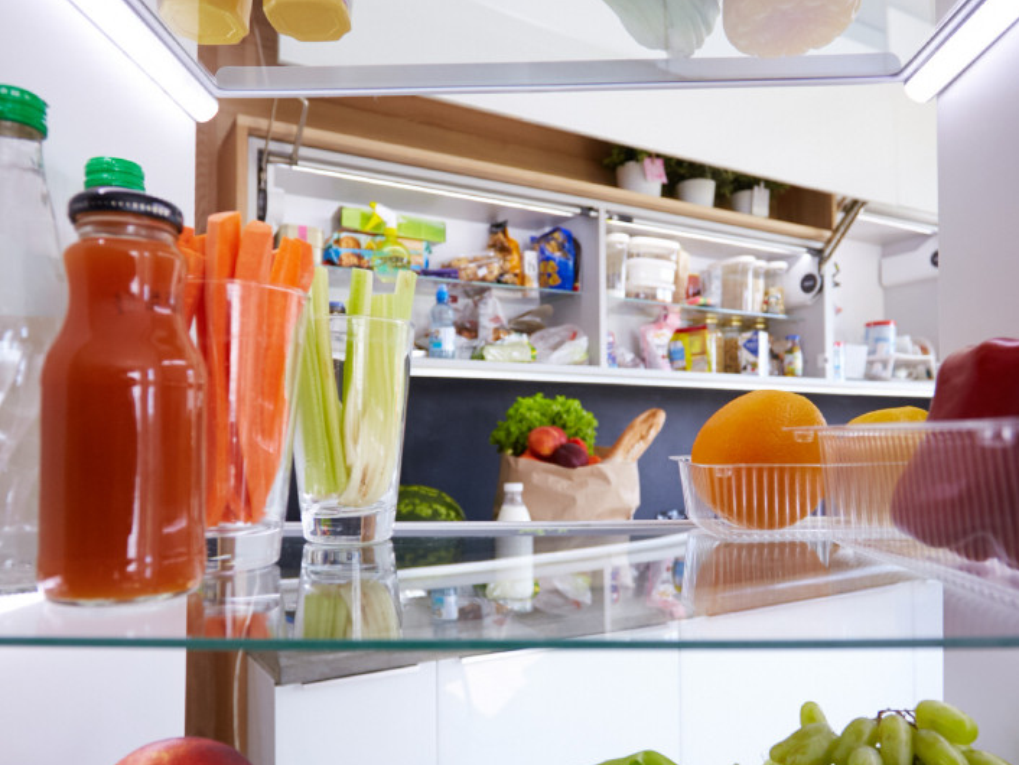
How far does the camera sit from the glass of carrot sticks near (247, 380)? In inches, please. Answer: 19.0
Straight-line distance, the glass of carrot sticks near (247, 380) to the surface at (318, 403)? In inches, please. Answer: 1.9
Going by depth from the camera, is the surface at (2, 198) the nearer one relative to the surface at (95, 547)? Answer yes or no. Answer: No
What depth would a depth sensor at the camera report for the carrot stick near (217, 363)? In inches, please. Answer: 18.7
